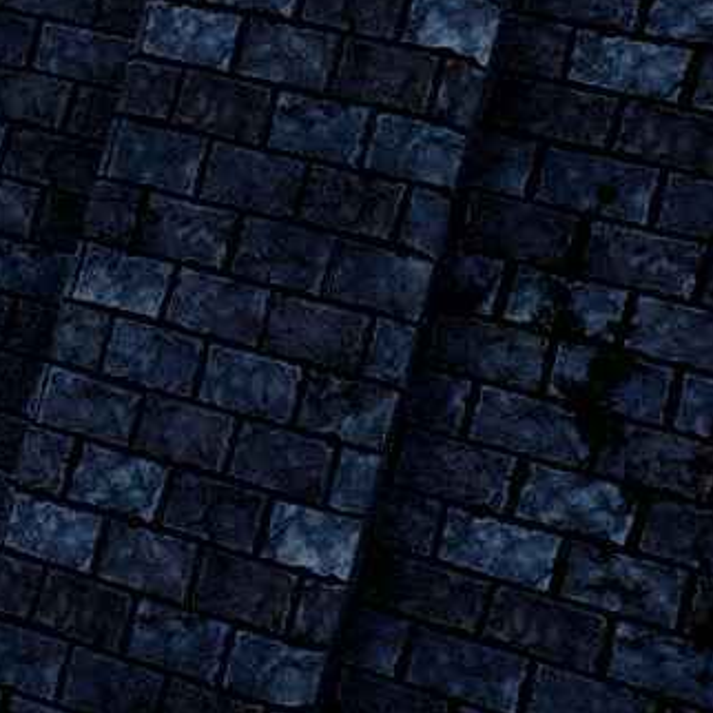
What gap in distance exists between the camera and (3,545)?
2.05 m

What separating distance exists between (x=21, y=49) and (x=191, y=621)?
199 centimetres

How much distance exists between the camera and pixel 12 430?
2387 millimetres

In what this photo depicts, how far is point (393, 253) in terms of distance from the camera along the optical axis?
198 centimetres

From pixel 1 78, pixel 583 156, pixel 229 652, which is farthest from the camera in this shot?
pixel 1 78

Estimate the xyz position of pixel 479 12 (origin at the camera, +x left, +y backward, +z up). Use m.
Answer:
(-0.34, -2.02, 0.95)

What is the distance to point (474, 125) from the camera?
2198 millimetres

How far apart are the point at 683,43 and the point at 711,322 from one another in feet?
2.85

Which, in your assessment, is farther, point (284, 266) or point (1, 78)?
point (1, 78)

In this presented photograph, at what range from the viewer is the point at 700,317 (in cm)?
212

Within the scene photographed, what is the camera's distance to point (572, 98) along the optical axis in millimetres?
2248

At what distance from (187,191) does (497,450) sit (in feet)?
3.93

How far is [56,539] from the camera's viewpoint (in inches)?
79.8

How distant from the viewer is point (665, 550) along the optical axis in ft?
6.77

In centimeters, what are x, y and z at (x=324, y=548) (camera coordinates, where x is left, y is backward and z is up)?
(9, -192, -53)

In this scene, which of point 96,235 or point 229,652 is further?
point 96,235

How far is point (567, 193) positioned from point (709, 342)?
624 millimetres

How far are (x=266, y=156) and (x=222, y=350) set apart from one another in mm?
568

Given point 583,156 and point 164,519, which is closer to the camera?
point 164,519

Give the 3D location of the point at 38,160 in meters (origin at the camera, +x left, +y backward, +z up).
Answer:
(1.07, -2.48, 0.66)

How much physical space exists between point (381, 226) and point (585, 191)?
2.27 feet

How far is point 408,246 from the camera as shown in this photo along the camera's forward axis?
6.48 feet

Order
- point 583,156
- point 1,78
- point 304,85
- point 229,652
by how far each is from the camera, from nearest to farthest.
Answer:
point 229,652 < point 304,85 < point 583,156 < point 1,78
